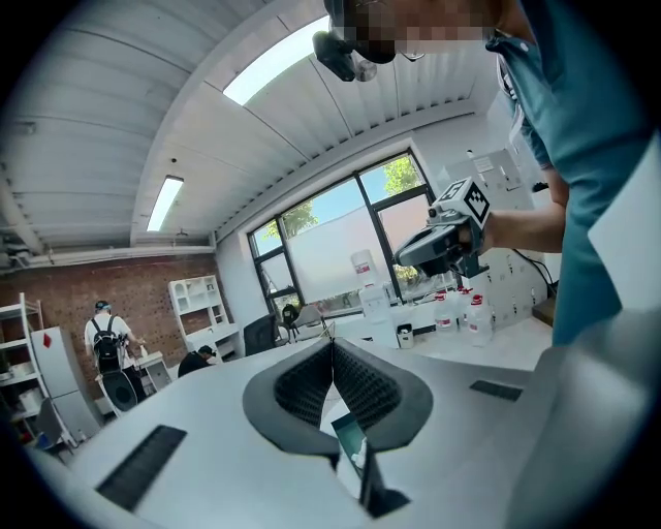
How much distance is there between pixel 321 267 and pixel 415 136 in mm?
3106

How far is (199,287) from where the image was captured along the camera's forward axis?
136.07 inches

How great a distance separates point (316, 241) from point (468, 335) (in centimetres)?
310.5

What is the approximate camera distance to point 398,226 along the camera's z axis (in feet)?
9.008

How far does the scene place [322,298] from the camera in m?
3.387

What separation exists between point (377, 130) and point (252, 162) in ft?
7.439

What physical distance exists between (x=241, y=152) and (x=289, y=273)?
260.7 cm

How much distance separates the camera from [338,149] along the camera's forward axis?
2.525m

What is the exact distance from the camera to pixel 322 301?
3.432m

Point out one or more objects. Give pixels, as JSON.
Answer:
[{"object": "box", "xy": [349, 443]}]

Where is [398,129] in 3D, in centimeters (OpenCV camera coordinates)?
(117.7, -233.3, 214.4)

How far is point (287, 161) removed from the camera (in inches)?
101.68

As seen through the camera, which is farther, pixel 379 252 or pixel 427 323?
pixel 379 252

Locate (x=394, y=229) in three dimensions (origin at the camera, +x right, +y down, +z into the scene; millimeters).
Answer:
(1171, -595, 2775)

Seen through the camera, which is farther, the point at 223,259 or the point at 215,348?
the point at 223,259

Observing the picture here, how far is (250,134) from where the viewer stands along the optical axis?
1681 millimetres

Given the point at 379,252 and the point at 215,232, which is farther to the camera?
the point at 215,232

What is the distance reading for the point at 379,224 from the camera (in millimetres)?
2834
